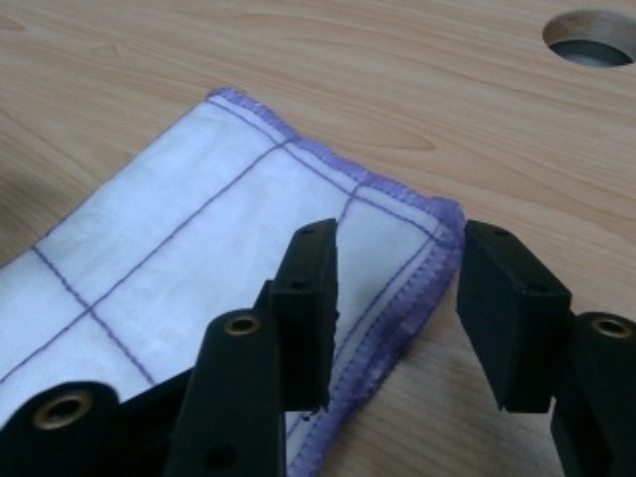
Q1. Which is the closer of the two, the surface at (171,86) or the surface at (0,394)? Reply in plain English.
A1. Of the surface at (171,86) and the surface at (0,394), the one in front from the camera's view is the surface at (0,394).

Q2. Ranking the surface at (575,48) and the surface at (318,215) by distance from the camera, which comes out farther? Reply in plain English.
A2. Between the surface at (318,215) and the surface at (575,48), the one that lies farther from the camera is the surface at (575,48).

Q3. Okay, how far behind the surface at (72,348) does the surface at (342,50) sit in centimeters? Reply in plain English.
A3. Relative to the surface at (72,348), the surface at (342,50) is further back by 7.5 centimeters.

Q4. the depth at the surface at (318,163) in centimeters? Reply in plain English.
A4. The image puts the surface at (318,163) at a depth of 17.1 centimeters.

